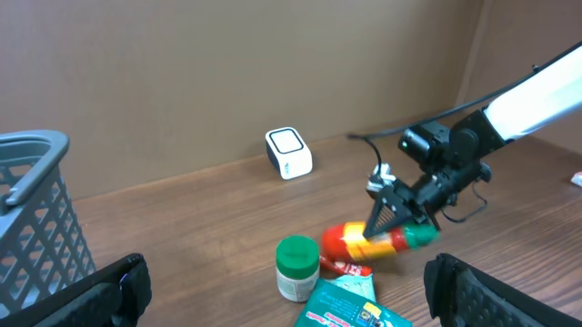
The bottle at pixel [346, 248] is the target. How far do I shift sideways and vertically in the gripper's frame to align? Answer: Right: 8.9 cm; down: 25.9 cm
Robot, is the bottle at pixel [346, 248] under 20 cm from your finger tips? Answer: No
